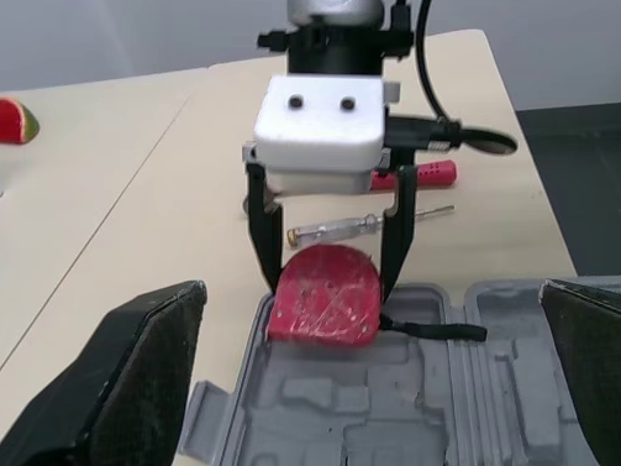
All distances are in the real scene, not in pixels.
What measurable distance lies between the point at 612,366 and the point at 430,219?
296 millimetres

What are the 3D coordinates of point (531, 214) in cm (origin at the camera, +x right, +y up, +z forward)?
(16.2, 1.3, 34.5)

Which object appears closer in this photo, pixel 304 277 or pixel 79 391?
pixel 79 391

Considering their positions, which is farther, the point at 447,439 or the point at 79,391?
the point at 447,439

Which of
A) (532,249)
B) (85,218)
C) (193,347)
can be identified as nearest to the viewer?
(193,347)

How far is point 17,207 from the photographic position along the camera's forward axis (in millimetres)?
508

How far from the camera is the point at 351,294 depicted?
9.89 inches

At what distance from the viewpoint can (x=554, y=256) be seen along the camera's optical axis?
0.310 meters

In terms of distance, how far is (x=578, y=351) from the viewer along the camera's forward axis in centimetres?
8.4

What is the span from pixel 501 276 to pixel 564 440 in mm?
115

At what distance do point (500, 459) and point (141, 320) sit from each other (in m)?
0.196

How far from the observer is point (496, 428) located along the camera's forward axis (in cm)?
22.0

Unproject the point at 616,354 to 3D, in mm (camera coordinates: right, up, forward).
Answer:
(48, -19, 72)

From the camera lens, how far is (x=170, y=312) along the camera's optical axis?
8.1 centimetres

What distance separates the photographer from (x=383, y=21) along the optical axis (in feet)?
0.725

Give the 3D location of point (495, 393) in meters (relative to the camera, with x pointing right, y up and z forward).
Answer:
(0.093, -0.080, 0.233)

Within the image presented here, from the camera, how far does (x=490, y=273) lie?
1.017 ft

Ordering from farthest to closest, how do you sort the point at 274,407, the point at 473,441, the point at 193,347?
1. the point at 274,407
2. the point at 473,441
3. the point at 193,347

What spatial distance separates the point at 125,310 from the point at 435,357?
21.3cm

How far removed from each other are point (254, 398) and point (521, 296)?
6.39 inches

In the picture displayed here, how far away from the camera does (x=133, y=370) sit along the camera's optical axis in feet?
0.217

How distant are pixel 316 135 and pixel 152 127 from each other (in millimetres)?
472
